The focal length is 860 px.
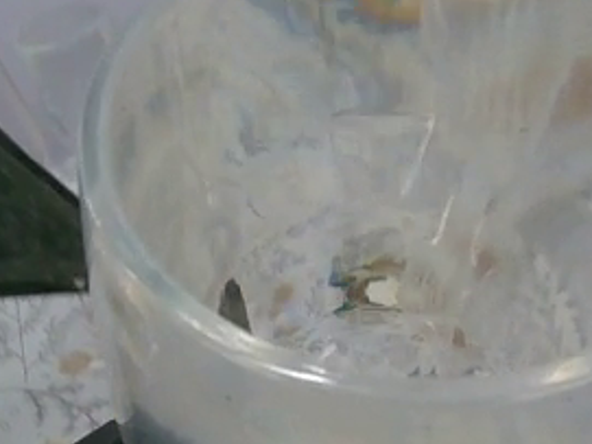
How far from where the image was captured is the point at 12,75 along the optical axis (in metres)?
0.762

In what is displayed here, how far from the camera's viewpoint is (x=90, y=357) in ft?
1.909

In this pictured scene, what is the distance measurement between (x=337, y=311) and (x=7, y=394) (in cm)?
49.1

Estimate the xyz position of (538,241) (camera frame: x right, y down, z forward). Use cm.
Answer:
(3.5, 0.3, 12.0)

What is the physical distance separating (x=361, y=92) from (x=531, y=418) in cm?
5.6

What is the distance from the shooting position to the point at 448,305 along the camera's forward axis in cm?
13.6

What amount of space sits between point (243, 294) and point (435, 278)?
0.031 metres

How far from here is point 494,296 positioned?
0.131 metres

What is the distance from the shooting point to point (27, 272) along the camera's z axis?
0.197 m

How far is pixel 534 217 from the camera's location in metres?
0.118

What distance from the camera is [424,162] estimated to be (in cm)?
12.1

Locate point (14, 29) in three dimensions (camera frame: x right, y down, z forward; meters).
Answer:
(-0.234, -0.160, 0.763)

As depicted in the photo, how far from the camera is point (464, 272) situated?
132 millimetres

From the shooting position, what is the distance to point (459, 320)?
0.136 meters

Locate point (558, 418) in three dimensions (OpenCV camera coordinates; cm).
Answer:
(2.3, 1.7, 7.2)
